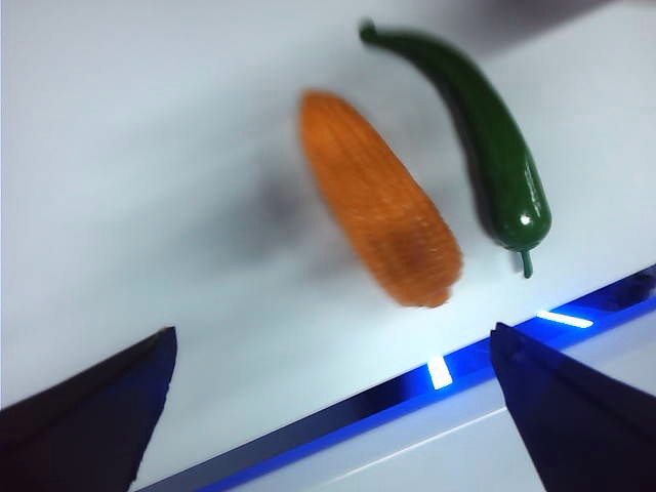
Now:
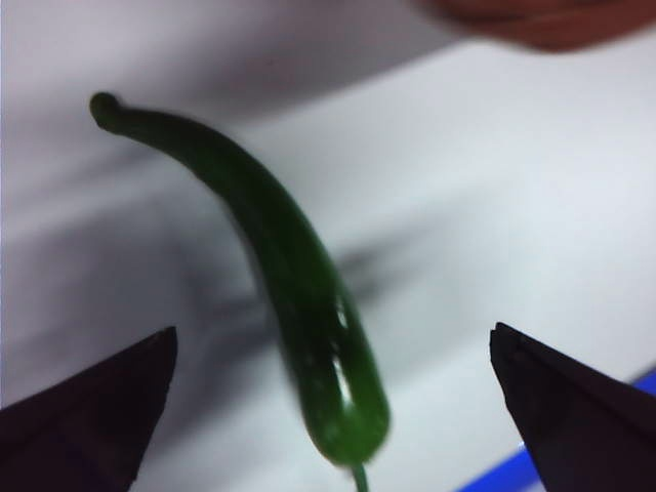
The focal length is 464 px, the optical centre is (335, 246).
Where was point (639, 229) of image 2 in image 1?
out of view
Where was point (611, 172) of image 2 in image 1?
out of view
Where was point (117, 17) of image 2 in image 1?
[363, 0]
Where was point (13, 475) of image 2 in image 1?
on the gripper
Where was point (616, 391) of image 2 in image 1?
on the gripper
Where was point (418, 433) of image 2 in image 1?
on the gripper
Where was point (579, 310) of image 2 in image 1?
out of view
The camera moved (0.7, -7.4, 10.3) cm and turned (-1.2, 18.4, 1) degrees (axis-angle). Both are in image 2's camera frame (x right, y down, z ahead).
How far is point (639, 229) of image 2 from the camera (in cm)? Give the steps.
In image 1: out of view, so can't triangulate
Depth by eye ~ 23.5 cm
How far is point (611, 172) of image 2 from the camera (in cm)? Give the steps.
In image 1: out of view, so can't triangulate
Depth by eye ~ 23.2 cm
